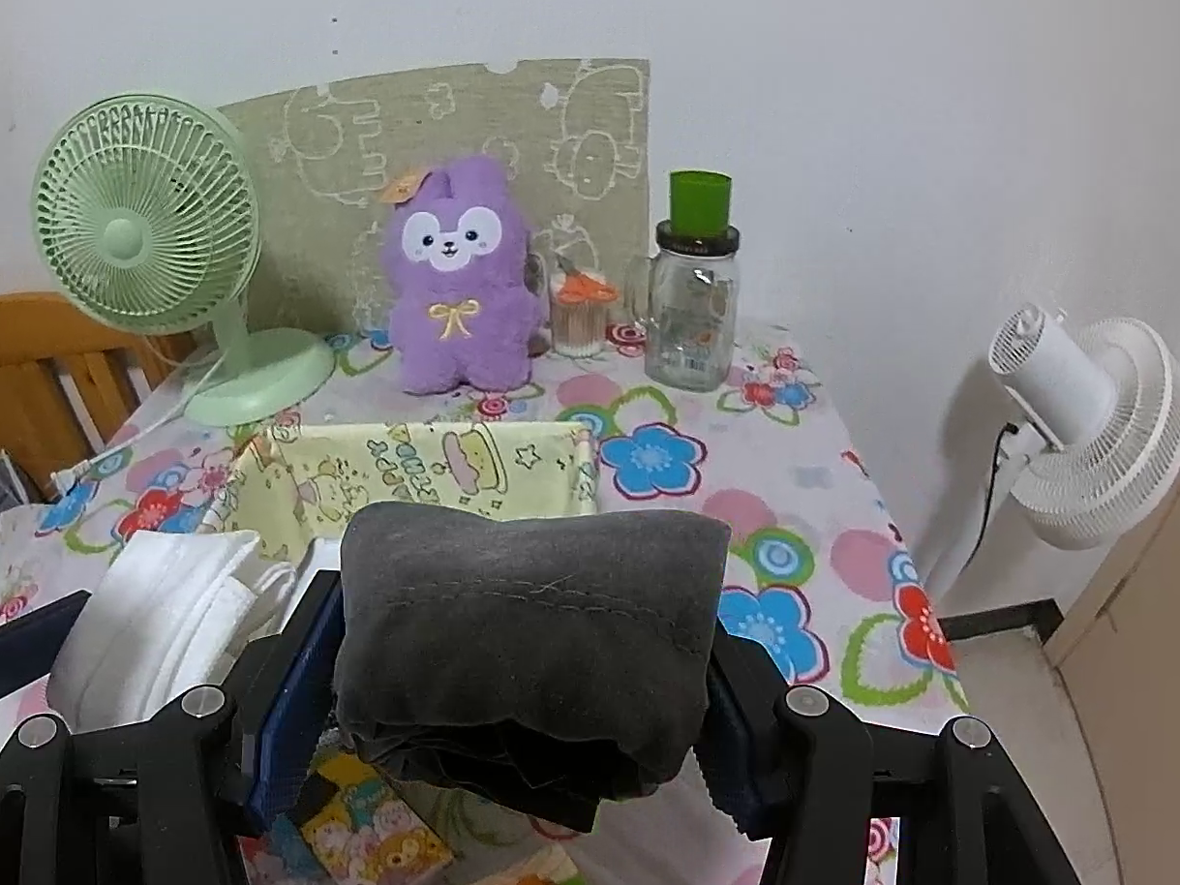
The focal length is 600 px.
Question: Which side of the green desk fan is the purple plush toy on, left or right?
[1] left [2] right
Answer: [2] right

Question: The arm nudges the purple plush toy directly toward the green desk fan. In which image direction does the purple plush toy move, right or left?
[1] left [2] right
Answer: [1] left

